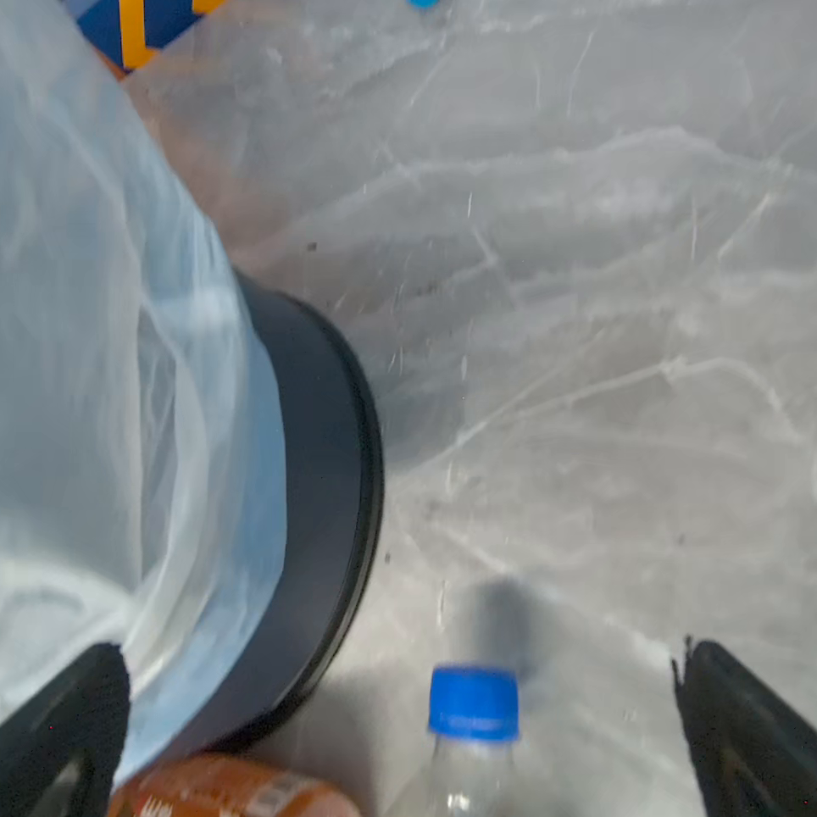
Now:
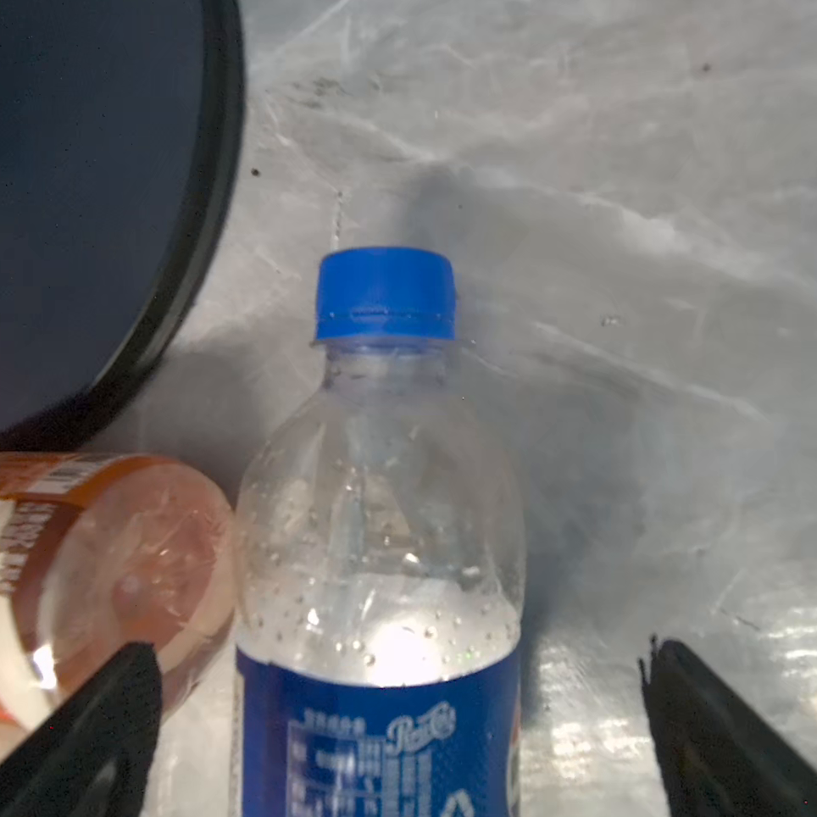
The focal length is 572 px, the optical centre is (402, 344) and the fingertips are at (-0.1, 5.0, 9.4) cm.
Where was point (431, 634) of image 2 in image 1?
out of view
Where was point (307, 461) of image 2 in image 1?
out of view
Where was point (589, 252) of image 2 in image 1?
[612, 660]
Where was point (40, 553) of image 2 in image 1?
out of view
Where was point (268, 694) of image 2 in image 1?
out of view
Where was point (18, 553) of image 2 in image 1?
out of view
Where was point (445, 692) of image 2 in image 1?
out of view
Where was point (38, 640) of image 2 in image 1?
out of view
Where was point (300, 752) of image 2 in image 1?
out of view
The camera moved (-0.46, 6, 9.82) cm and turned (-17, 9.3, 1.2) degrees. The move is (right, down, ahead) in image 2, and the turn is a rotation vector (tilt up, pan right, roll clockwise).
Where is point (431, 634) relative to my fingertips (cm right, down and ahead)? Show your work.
Same point in image 1: out of view, so can't triangulate
Depth by eye ≈ 9.7 cm
Right of the camera ≈ 0.5 cm
Down from the camera ≈ 4.6 cm
From the fingertips = (right, down, depth) - fingertips = (0.5, 4.6, 9.7) - (-0.1, 5.0, 9.4) = (0.6, -0.4, 0.3) cm
Between the fingers? yes
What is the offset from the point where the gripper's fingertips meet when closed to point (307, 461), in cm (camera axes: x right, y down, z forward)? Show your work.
Same point in image 1: out of view, so can't triangulate
Depth by eye ≈ 11.1 cm
Right of the camera ≈ -1.8 cm
Down from the camera ≈ 2.1 cm
From the fingertips = (right, down, depth) - fingertips = (-1.8, 2.1, 11.1) - (-0.1, 5.0, 9.4) = (-1.7, -2.9, 1.7) cm
Between the fingers? no
